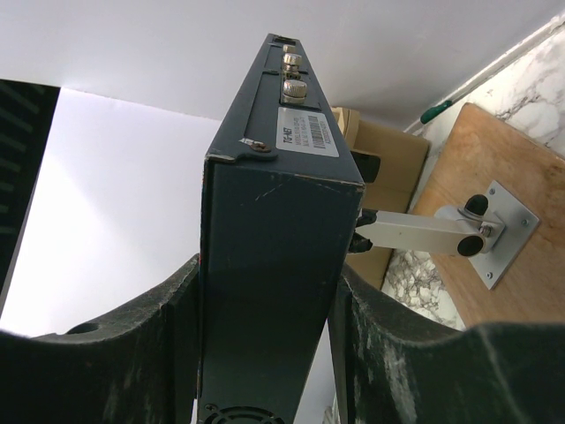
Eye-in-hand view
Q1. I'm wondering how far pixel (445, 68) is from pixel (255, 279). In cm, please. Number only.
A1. 61.0

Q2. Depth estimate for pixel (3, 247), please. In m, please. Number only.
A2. 2.565

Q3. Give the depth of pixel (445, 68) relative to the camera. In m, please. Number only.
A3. 0.580

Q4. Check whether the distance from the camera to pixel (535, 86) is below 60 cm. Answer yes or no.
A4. Yes

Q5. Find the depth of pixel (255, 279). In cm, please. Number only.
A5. 10.7

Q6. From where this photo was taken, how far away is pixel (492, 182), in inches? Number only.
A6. 17.3

